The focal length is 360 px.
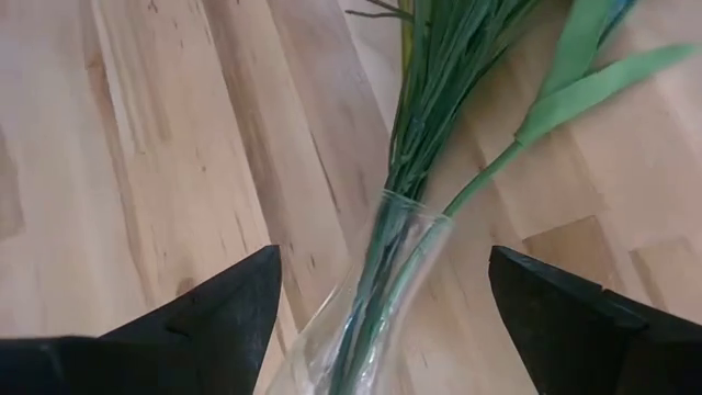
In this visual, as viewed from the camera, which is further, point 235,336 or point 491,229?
point 491,229

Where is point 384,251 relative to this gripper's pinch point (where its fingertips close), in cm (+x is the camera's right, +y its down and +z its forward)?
(0.4, 1.0, 8.2)

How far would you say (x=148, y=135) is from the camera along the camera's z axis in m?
0.244

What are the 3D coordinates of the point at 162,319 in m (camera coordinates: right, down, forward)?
(-0.035, 0.022, 0.062)

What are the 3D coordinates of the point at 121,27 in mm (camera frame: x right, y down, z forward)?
(-176, -126, 262)

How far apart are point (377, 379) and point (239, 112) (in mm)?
181

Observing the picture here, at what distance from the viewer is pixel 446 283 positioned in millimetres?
189

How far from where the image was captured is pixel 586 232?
17.7cm

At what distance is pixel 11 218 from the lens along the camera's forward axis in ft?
0.859

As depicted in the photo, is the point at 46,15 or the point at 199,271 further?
the point at 46,15

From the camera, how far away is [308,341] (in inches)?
7.94

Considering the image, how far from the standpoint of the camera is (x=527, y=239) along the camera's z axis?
0.183 meters

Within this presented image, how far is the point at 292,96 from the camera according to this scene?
22.3 cm

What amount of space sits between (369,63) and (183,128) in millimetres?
131

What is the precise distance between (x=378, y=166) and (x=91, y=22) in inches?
9.95

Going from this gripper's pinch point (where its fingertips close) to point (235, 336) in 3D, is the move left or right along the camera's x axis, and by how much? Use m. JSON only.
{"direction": "left", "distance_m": 0.036}

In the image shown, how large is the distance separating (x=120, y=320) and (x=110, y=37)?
0.672ft

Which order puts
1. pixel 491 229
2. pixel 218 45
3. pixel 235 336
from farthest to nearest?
1. pixel 218 45
2. pixel 491 229
3. pixel 235 336

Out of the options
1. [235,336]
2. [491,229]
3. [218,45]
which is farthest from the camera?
[218,45]

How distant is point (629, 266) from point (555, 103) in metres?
0.087

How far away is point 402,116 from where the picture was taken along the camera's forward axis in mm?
196

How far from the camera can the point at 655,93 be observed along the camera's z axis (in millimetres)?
177

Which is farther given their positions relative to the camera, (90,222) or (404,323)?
(90,222)

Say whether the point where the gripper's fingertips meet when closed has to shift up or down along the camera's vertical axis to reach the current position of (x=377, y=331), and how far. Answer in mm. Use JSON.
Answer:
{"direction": "down", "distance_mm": 54}

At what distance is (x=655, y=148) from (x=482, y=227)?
0.092m

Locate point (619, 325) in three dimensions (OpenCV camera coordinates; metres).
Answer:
(0.045, 0.022, 0.061)

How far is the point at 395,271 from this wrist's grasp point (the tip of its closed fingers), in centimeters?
8.4
